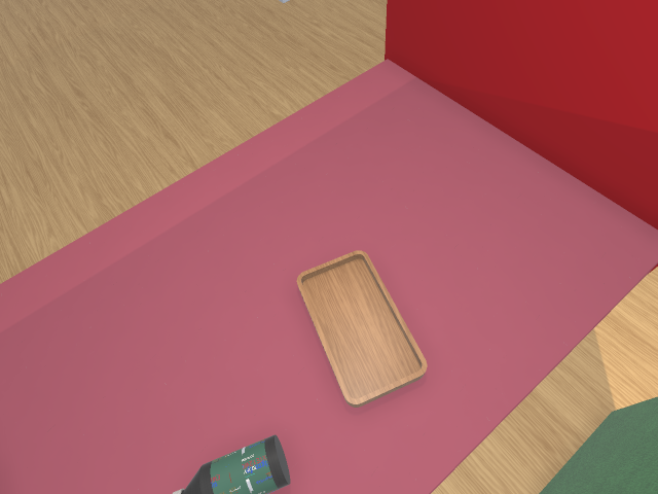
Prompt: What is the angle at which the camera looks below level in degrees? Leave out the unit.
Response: 58

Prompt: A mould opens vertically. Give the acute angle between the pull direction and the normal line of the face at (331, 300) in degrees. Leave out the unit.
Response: 0

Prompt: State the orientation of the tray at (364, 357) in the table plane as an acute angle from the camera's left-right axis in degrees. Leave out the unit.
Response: 67

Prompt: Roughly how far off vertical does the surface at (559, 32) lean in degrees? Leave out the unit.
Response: 0

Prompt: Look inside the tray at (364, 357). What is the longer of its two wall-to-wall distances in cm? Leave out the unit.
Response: 23.8

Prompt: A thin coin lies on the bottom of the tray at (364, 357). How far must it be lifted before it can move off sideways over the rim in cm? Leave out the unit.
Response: 1.9

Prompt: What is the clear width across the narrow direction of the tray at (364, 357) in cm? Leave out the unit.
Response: 12.7

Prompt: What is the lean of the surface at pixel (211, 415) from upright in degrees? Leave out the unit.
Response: 90

